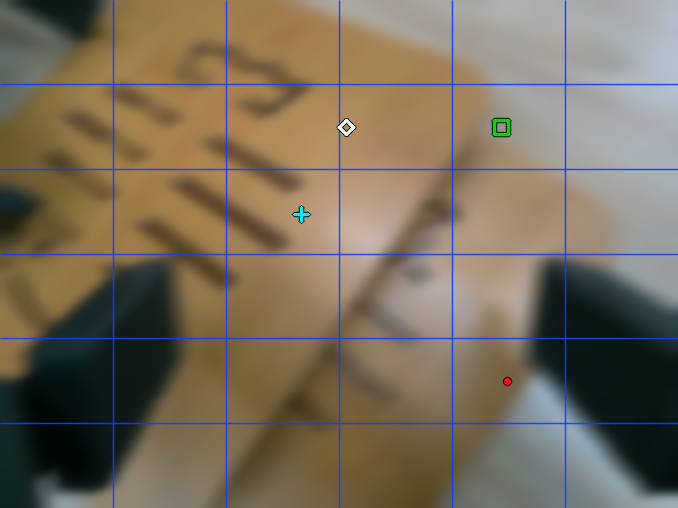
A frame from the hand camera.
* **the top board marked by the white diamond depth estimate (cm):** 11.3
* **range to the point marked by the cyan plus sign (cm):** 10.5
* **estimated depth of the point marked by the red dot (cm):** 11.6
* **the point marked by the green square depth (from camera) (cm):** 14.3
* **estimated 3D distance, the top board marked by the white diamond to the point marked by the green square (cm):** 5.7
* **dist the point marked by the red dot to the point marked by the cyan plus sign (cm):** 6.5
